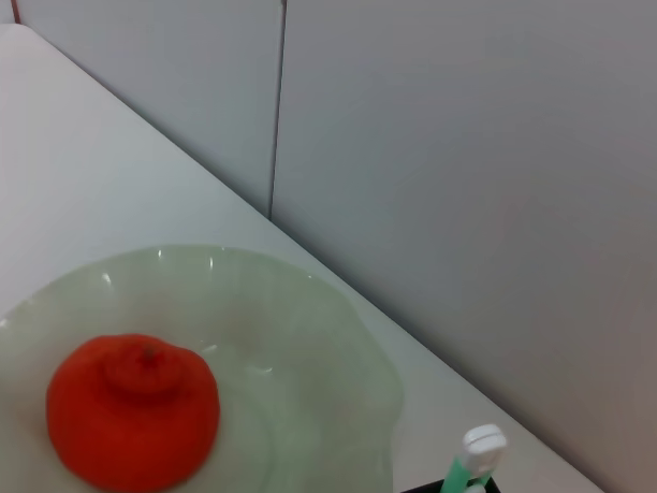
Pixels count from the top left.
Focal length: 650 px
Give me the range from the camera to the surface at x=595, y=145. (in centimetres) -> Maybe 30.7 cm.
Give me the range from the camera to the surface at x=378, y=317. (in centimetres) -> Maybe 45.5 cm.
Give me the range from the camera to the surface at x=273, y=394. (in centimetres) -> Maybe 38.8 cm.
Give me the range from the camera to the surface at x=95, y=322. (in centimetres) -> Maybe 37.5 cm.
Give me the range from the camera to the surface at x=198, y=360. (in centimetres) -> Maybe 34.6 cm.
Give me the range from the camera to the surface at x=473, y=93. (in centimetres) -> Maybe 34.3 cm.
